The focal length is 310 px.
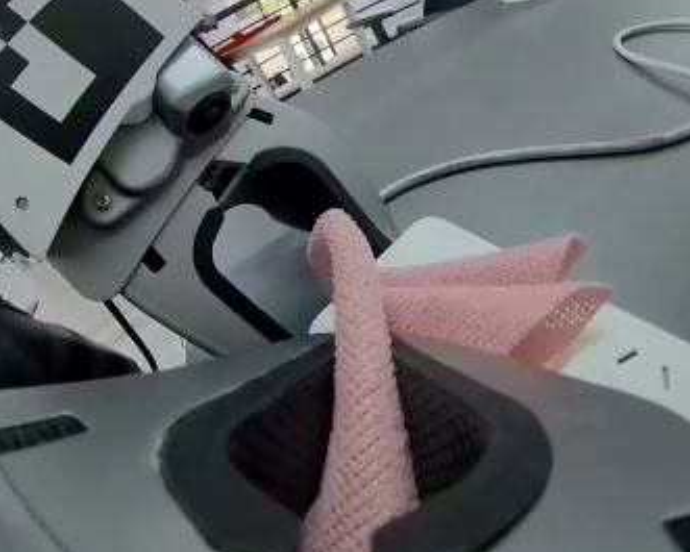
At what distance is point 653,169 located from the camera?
12.6 cm

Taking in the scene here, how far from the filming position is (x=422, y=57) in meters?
0.331

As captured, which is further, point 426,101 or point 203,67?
point 426,101

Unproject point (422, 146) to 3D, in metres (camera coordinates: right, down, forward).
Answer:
(0.062, -0.100, 0.228)

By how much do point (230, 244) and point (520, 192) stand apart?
0.228 m

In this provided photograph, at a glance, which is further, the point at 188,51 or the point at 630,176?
the point at 630,176

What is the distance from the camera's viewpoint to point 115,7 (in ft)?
0.201

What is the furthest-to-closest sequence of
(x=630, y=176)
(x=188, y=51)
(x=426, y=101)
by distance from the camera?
(x=426, y=101), (x=630, y=176), (x=188, y=51)

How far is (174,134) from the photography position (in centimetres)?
9.4

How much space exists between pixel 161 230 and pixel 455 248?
0.389 ft

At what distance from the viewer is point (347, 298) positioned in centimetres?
10.7

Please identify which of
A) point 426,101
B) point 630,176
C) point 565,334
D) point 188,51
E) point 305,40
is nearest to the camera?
point 188,51

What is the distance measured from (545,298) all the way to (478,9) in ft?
1.767

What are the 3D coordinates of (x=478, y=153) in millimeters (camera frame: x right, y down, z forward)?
(95, -83, 197)

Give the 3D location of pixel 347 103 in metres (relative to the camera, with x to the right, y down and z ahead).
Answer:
(0.000, -0.206, 0.337)

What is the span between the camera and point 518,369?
0.261 ft

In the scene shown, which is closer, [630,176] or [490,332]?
[490,332]

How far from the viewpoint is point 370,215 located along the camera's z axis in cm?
15.5

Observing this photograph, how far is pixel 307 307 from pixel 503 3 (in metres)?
0.557

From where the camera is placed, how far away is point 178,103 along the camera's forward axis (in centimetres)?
8.3

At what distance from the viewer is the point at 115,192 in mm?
91

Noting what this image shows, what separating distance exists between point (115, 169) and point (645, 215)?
232 mm

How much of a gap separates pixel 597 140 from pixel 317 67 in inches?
131.48
